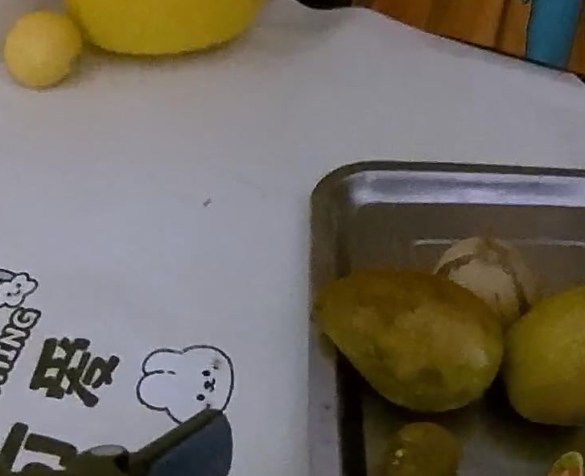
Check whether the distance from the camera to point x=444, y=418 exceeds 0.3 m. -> no
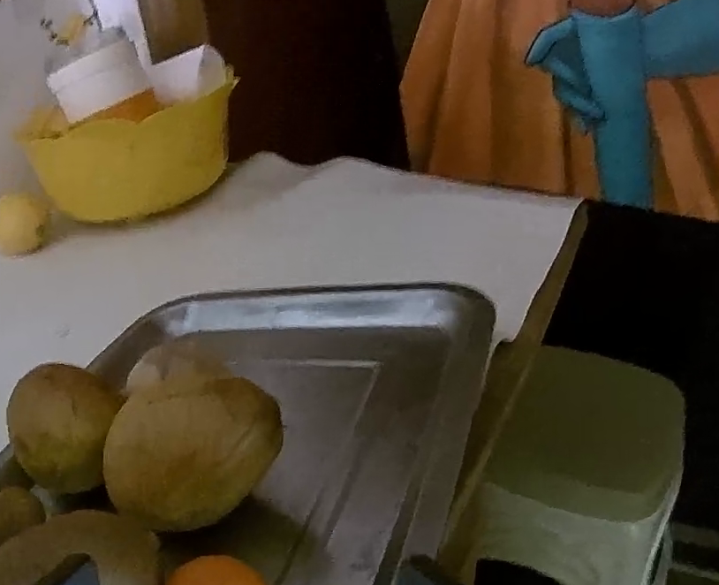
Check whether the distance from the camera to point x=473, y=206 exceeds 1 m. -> no
